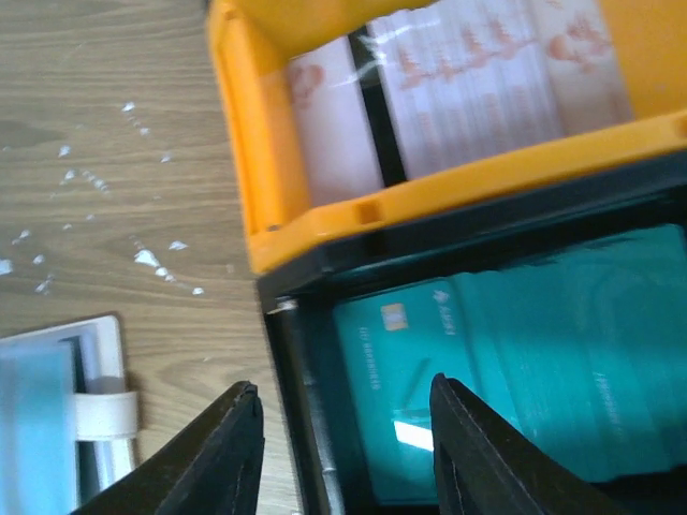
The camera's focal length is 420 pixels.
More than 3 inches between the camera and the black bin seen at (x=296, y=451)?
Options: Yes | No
Yes
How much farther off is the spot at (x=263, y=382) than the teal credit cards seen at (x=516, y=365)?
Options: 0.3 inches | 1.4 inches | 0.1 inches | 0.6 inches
1.4 inches
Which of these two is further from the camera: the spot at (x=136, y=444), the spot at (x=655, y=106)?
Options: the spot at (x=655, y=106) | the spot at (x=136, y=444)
the spot at (x=136, y=444)
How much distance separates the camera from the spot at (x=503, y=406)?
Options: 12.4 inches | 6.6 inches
6.6 inches
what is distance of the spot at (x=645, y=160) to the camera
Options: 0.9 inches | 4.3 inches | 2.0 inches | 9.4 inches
4.3 inches
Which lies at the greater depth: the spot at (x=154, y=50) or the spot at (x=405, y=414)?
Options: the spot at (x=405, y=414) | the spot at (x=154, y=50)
the spot at (x=154, y=50)
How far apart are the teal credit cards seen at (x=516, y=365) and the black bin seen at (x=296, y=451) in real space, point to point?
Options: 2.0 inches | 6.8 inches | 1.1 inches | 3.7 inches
3.7 inches
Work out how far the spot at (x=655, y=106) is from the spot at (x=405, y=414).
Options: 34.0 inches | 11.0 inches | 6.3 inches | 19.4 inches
6.3 inches
